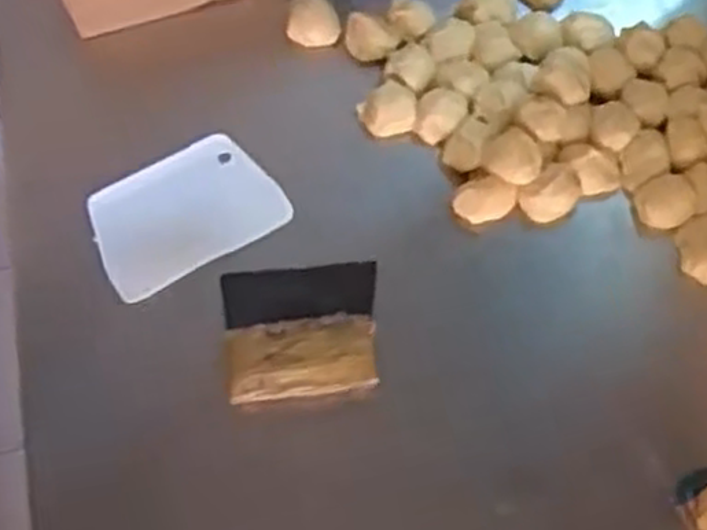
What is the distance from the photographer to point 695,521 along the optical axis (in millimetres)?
605

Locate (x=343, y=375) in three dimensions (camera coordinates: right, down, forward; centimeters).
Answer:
(-0.4, 7.3, 66.3)

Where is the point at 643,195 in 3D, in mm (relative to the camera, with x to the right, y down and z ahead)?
(217, -52, 710)

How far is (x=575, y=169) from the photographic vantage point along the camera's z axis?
71.5cm

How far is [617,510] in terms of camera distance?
0.63 metres

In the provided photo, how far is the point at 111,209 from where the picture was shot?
2.401 ft

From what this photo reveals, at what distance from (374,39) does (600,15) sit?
190 mm

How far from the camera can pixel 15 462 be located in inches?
59.34

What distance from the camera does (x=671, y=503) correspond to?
620 millimetres

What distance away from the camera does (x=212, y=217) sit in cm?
72.7

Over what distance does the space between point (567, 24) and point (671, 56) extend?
0.09m

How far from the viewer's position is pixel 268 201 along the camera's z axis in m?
0.73

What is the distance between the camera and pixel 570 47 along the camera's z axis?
0.76 metres

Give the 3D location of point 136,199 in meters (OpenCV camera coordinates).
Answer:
(-0.151, -0.047, 0.737)
